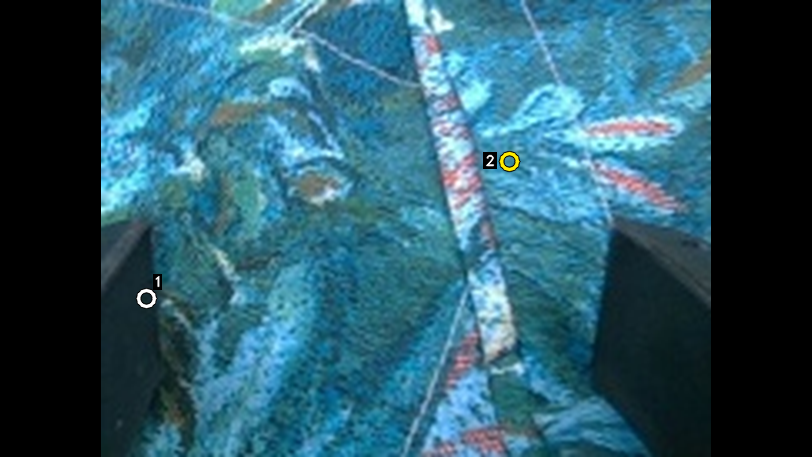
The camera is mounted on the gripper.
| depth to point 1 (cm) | 8.6 |
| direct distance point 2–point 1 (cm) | 7.0 |
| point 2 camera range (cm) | 13.0 |
